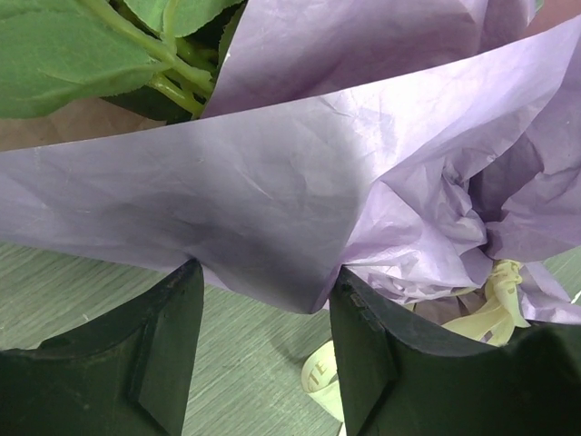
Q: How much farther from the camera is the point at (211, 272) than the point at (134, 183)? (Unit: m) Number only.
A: 0.037
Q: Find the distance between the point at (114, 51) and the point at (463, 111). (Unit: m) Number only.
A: 0.090
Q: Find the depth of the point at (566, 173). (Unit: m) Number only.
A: 0.153
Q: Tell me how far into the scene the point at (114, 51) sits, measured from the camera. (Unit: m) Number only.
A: 0.070
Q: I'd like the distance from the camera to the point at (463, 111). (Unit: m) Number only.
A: 0.111
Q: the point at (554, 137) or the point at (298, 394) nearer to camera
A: point at (554, 137)
